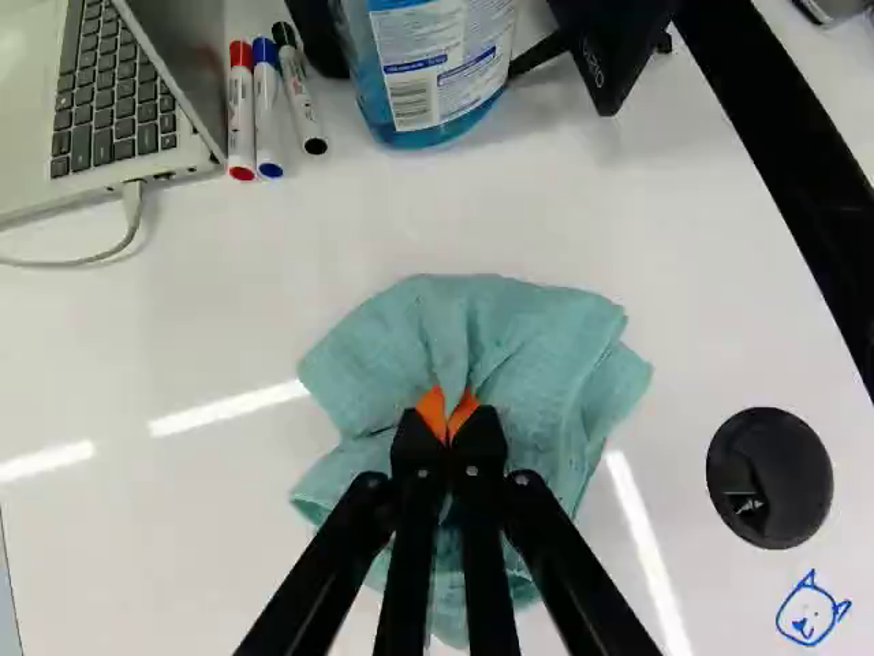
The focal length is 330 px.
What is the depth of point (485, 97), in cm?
23.4
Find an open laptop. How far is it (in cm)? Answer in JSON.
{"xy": [122, 96], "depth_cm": 24.8}
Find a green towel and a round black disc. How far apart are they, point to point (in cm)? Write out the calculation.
Green towel: pixel (548, 349), depth: about 19.4 cm
Round black disc: pixel (769, 479), depth: about 21.0 cm
Gap across the image: about 17.4 cm
Depth gap = 21.0 - 19.4 = 1.6 cm
Total distance = sqrt(gap across the image^2 + depth gap^2) = sqrt(17.4^2 + 1.6^2) = 17.5 cm
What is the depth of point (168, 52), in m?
0.174
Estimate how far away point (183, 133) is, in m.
0.242
